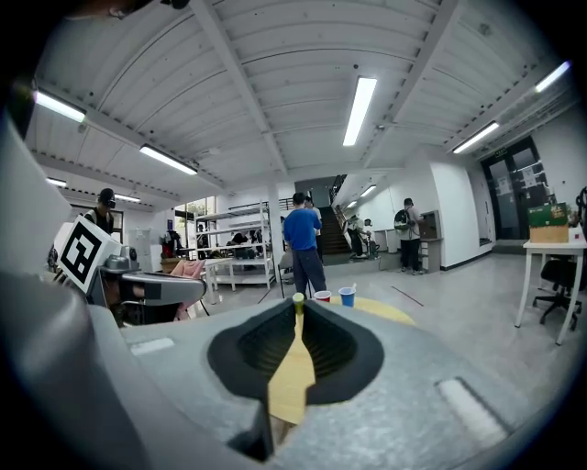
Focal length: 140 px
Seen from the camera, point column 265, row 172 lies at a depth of 3.74 metres.
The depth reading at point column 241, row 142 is 2.37 metres.
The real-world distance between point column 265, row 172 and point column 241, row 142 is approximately 1.38 metres.
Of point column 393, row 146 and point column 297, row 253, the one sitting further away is point column 393, row 146.
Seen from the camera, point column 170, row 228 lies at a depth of 5.55 metres.
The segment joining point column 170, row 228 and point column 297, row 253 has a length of 7.31 metres.
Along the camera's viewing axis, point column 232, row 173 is 3.52 metres out.
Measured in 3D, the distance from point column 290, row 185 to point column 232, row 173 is 3.80 metres.
